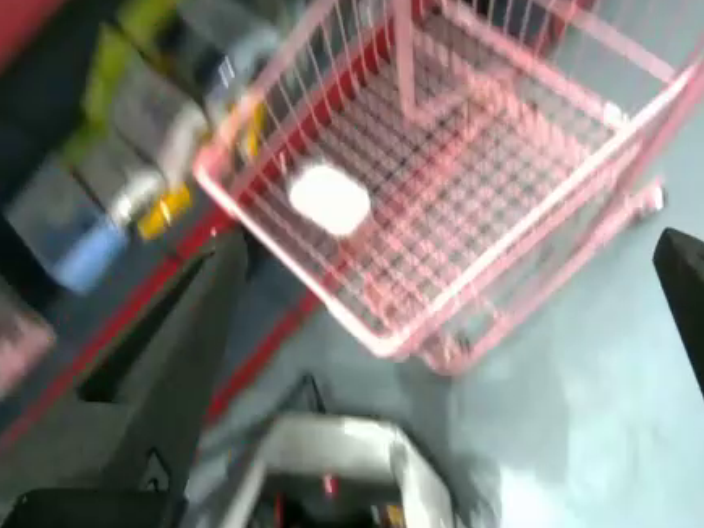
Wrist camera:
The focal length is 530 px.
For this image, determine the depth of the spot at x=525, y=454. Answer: 101.9 centimetres
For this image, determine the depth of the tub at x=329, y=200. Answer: 61.0 centimetres
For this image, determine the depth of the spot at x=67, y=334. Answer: 88.7 centimetres
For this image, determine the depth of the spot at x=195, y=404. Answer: 10.0 centimetres
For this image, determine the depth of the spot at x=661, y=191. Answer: 107.9 centimetres
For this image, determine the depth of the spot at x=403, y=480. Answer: 92.1 centimetres
